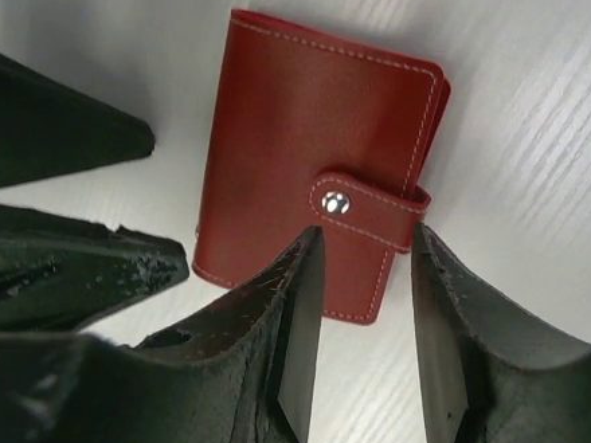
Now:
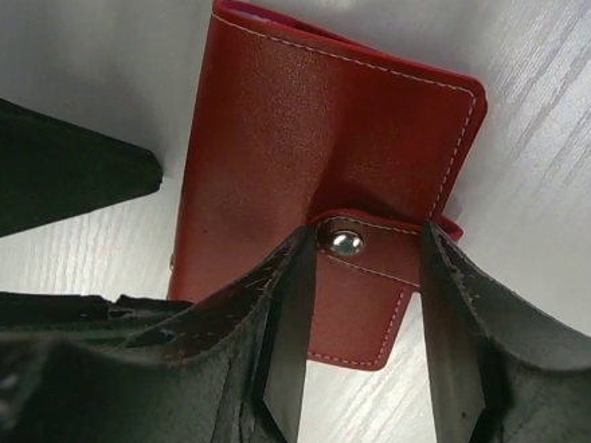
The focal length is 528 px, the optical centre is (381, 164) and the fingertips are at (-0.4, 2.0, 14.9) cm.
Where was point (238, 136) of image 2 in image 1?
[249, 118]
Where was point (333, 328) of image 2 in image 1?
[329, 283]
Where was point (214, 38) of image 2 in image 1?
[232, 40]
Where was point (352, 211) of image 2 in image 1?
[340, 174]
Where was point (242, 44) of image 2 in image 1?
[255, 44]
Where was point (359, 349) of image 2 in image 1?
[352, 303]
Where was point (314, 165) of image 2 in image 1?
[310, 133]
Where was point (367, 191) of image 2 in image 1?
[353, 155]
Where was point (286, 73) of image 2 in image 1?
[288, 65]
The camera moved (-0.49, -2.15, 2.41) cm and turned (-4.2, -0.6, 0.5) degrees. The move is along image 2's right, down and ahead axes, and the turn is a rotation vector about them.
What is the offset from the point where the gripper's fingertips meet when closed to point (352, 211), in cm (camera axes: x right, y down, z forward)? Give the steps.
Match in image 1: (340, 174)
Lens distortion: small
Corrected for the turn = (340, 174) rotated by (4.2, 0.6, -0.5) degrees = (345, 136)
Disparity in y = 136 - 211 = -75 px
Pixels from centre = 136 - 164 = -28 px
Depth = (focal length * move down - pixels from centre * move ahead) / disparity = (528 * (-2.15) - (-28) * 2.41) / (-75) = (-1135.2 - (-67.48)) / (-75) = -1067.72 / (-75) = 14.2 cm
Right of the camera = (x - centre x) * depth / focal length = (352 - 381) * 14.2 / 528 = -0.8 cm
Down from the camera = (y - centre y) * depth / focal length = (211 - 164) * 14.2 / 528 = 1.3 cm
Offset = (right, down, depth) - fingertips = (-0.8, 1.3, 14.2) - (-0.4, 2.0, 14.9) = (-0.4, -0.7, -0.7) cm
Between the fingers? yes
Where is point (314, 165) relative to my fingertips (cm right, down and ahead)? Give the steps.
Match in image 1: (310, 133)
Lens distortion: small
Corrected for the turn = (310, 133) rotated by (4.2, 0.6, -0.5) degrees = (315, 95)
Disparity in y = 95 - 165 = -70 px
Pixels from centre = 95 - 164 = -69 px
Depth = (focal length * move down - pixels from centre * move ahead) / disparity = (528 * (-2.15) - (-69) * 2.41) / (-70) = (-1135.2 - (-166.29)) / (-70) = -968.91 / (-70) = 13.8 cm
Right of the camera = (x - centre x) * depth / focal length = (314 - 381) * 13.8 / 528 = -1.8 cm
Down from the camera = (y - centre y) * depth / focal length = (165 - 164) * 13.8 / 528 = 0.0 cm
Offset = (right, down, depth) - fingertips = (-1.8, 0.0, 13.8) - (-0.4, 2.0, 14.9) = (-1.4, -2.0, -1.1) cm
Between the fingers? no
